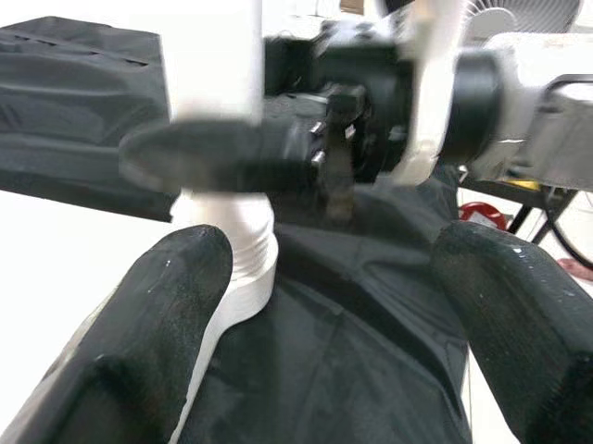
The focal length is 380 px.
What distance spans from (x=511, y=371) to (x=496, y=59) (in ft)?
0.37

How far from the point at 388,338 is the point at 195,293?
169 mm

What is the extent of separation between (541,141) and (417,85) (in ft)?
0.19

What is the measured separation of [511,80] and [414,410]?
15.6 centimetres

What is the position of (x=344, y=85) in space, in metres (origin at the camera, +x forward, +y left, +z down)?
(0.122, -0.014, -0.046)

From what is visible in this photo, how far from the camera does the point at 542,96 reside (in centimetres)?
13.2

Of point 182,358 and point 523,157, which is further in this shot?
point 523,157

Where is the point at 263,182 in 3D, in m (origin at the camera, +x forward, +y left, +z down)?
(0.117, 0.011, -0.013)

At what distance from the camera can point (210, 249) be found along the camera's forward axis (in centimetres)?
8.8

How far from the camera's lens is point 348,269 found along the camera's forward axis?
252mm

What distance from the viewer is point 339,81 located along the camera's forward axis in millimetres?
123

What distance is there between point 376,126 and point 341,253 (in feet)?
0.48

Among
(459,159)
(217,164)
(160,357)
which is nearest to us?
(160,357)

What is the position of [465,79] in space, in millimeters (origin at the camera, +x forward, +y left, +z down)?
(131, -58, -51)

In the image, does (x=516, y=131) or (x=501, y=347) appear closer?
(x=501, y=347)

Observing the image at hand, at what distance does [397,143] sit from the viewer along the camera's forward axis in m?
0.13

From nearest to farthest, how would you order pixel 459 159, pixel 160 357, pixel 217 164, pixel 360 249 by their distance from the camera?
pixel 160 357 → pixel 217 164 → pixel 459 159 → pixel 360 249

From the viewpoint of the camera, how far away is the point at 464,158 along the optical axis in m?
0.14

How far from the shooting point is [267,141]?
4.48 inches

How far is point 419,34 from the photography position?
0.11 m

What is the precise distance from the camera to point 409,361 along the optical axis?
0.685ft

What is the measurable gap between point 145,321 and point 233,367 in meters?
0.15

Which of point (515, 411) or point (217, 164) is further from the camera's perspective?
point (217, 164)
